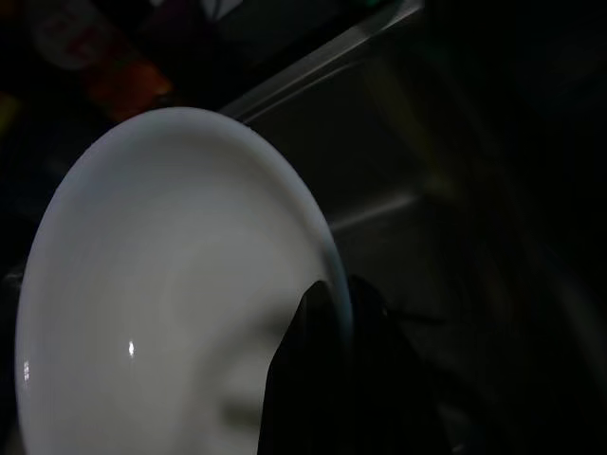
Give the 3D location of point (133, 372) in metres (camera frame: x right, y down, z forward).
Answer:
(-0.067, 0.057, 0.149)

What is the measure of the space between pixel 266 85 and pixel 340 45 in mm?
88

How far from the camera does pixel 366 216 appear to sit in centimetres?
51.4

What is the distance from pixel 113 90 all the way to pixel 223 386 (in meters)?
0.480

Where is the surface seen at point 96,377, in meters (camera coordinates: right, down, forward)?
(-0.081, 0.059, 0.148)

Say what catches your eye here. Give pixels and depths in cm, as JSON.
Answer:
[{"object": "bowl", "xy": [171, 304], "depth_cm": 15.0}]

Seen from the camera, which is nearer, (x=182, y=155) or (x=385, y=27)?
(x=182, y=155)

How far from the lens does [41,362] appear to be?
14.4 cm

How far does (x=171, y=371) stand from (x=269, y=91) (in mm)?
334

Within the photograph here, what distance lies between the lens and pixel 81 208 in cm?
13.8

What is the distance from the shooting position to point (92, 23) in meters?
0.444

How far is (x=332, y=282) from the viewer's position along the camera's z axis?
3.36 inches

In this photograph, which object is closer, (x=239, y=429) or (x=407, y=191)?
(x=239, y=429)

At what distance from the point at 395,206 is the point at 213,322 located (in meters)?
0.388

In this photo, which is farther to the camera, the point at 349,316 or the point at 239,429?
the point at 239,429

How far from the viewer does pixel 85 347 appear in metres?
0.149

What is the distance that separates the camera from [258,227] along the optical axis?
0.126m

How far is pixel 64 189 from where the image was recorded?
13.5 centimetres
